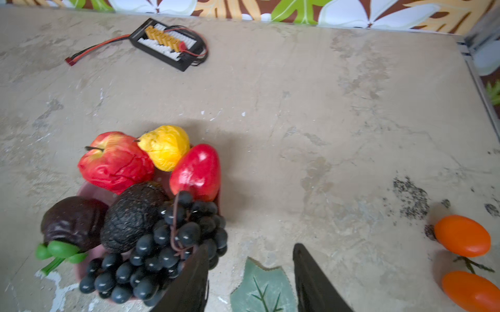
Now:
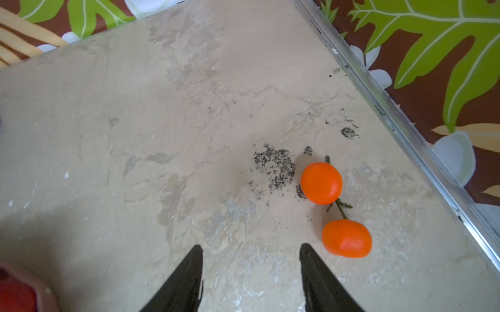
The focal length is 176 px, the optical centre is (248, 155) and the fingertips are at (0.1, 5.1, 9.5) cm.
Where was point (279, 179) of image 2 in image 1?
[411, 210]
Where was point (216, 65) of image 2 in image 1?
[381, 92]
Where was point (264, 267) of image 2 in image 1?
[377, 269]
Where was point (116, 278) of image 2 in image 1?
[259, 204]
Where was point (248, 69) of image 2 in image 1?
[409, 108]
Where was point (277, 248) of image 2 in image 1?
[393, 262]
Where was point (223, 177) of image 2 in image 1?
[362, 181]
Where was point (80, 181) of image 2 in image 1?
[251, 123]
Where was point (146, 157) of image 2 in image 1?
[303, 133]
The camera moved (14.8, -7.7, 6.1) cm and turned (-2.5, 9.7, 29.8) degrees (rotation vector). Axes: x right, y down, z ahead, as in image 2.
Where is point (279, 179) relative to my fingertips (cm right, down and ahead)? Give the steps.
Match in image 1: (411, 210)
Lens distortion: small
Without the rotation = (411, 210) rotated by (2.5, -9.7, -29.8) degrees = (366, 126)
Disparity in x = 366 - 279 = 87 px
Pixels from centre = 366 - 248 = 118 px
Depth = (focal length · move right - pixels from centre · move ahead) / disparity = (176 · 14.8 - 118 · 6.1) / 87 = (2604.8 - 719.8) / 87 = 1885 / 87 = 21.7 cm
Right of the camera ≈ 3.8 cm
Down from the camera ≈ 2.7 cm
From the fingertips = (right, down, depth) - fingertips = (3.8, 2.7, 21.7) - (0.1, 5.1, 9.5) = (3.7, -2.4, 12.2) cm
Between the fingers? no
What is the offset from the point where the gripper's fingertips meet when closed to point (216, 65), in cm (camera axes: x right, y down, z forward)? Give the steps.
Match in image 1: (381, 92)
Lens distortion: small
Without the rotation = (381, 92) rotated by (2.5, -9.7, -29.8) degrees = (297, 42)
Disparity in x = 297 - 216 = 81 px
Pixels from centre = 297 - 248 = 49 px
Depth = (focal length · move right - pixels from centre · move ahead) / disparity = (176 · 14.8 - 49 · 6.1) / 81 = (2604.8 - 298.9) / 81 = 2305.9 / 81 = 28.5 cm
Right of the camera ≈ -5.2 cm
Down from the camera ≈ -13.7 cm
From the fingertips = (right, down, depth) - fingertips = (-5.2, -13.7, 28.5) - (0.1, 5.1, 9.5) = (-5.3, -18.8, 19.0) cm
Between the fingers? no
